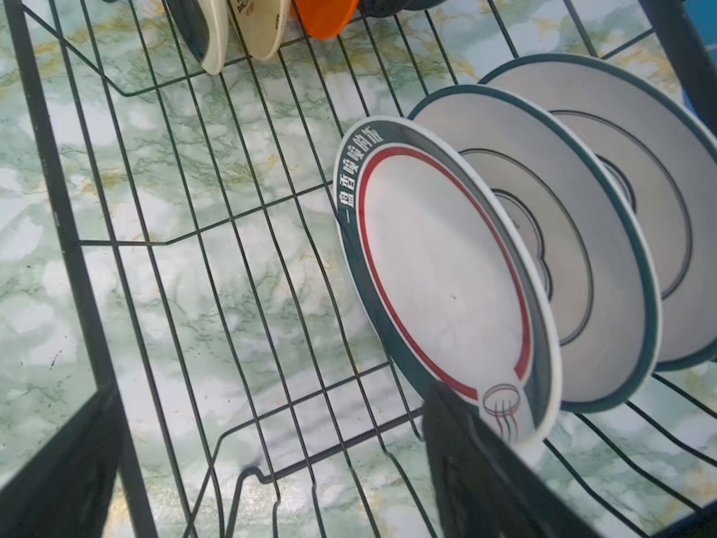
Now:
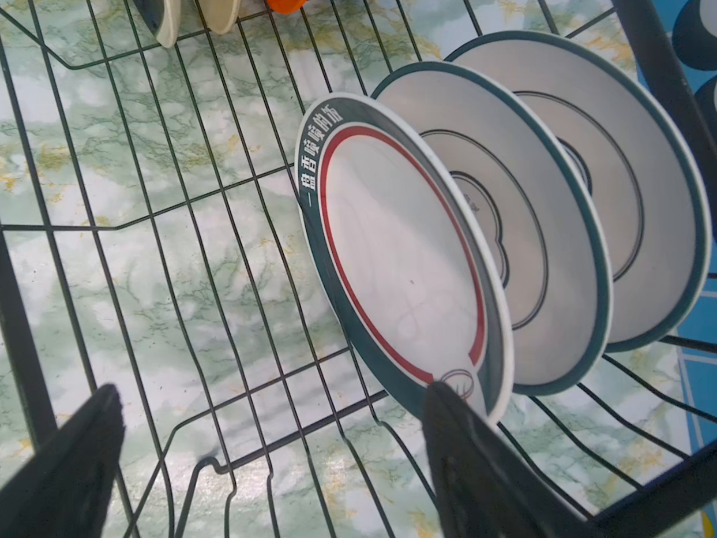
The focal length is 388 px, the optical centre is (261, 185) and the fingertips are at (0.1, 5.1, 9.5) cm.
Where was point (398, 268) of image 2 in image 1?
[439, 283]
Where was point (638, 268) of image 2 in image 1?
[688, 287]
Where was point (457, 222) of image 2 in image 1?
[500, 238]
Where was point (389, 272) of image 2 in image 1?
[429, 287]
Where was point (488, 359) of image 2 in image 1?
[535, 374]
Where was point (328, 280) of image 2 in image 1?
[366, 295]
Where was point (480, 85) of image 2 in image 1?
[516, 105]
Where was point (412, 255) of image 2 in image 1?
[452, 270]
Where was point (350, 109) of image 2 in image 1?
[389, 131]
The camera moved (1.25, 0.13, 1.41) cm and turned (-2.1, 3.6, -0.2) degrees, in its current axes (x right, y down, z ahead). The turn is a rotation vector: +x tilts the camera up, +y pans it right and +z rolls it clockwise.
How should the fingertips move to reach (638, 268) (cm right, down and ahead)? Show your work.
Same point in image 1: (688, 287)
Lens distortion: small
With the camera's turn undone = (688, 287) rotated by (2.1, -3.6, 0.2) degrees = (634, 267)
Parallax in x = 634 − 638 = -4 px, too small to triangulate
Depth by eye ≈ 17.8 cm
Right of the camera ≈ 17.3 cm
Down from the camera ≈ 3.6 cm
From the fingertips = (right, down, depth) − fingertips = (17.3, 3.6, 17.8) − (0.1, 5.1, 9.5) = (17.2, -1.5, 8.3) cm
Between the fingers? no
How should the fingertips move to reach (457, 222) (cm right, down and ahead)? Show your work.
Same point in image 1: (500, 238)
Lens distortion: small, but non-square pixels can throw off triangulation
Depth by eye ≈ 16.1 cm
Right of the camera = (x − centre x) × depth ÷ focal length = (457 − 261) × 16.1 ÷ 388 = 8.1 cm
Down from the camera = (y − centre y) × depth ÷ focal length = (222 − 185) × 16.1 ÷ 388 = 1.5 cm
From the fingertips = (right, down, depth) − fingertips = (8.1, 1.5, 16.1) − (0.1, 5.1, 9.5) = (8.0, -3.6, 6.6) cm
Between the fingers? no
